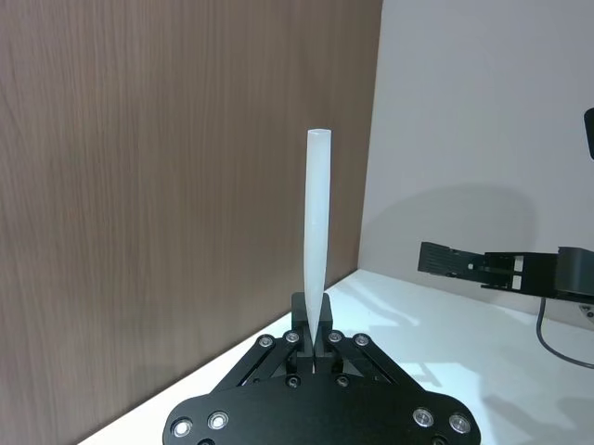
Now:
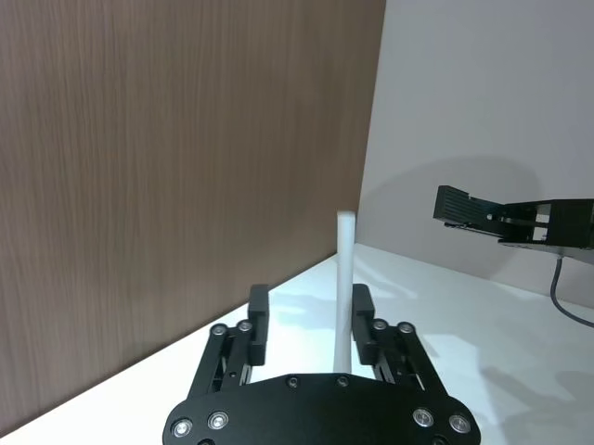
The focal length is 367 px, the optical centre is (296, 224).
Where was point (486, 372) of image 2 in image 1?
[488, 400]
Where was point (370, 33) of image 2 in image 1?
[365, 71]
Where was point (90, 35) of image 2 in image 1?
[107, 104]
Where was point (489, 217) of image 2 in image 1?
[470, 266]
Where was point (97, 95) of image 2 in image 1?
[113, 155]
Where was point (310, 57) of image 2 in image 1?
[308, 99]
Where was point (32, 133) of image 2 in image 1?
[56, 194]
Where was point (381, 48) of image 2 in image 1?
[376, 83]
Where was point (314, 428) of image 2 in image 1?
on the gripper
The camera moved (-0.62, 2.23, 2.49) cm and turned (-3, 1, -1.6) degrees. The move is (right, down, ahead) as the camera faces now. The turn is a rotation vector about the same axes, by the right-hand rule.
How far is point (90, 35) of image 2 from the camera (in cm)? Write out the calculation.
Match in image 1: (107, 104)
Lens distortion: small
With the camera's turn undone = (107, 104) rotated by (3, -1, 1.6) degrees = (99, 76)
Disparity in y = 76 - 35 = 41 px
Pixels from centre = 76 - 224 = -148 px
Depth = (focal length · move down - pixels from centre · move ahead) / disparity = (367 · 2.23 - (-148) · 2.49) / 41 = (818.41 - (-368.52)) / 41 = 1186.93 / 41 = 28.9 cm
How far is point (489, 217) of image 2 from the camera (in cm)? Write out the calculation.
Match in image 1: (470, 266)
Lens distortion: small
With the camera's turn undone = (470, 266) rotated by (3, -1, 1.6) degrees = (460, 251)
Disparity in y = 251 - 217 = 34 px
Pixels from centre = 251 - 224 = 27 px
Depth = (focal length · move down - pixels from centre · move ahead) / disparity = (367 · 2.23 - 27 · 2.49) / 34 = (818.41 - 67.23) / 34 = 751.18 / 34 = 22.1 cm
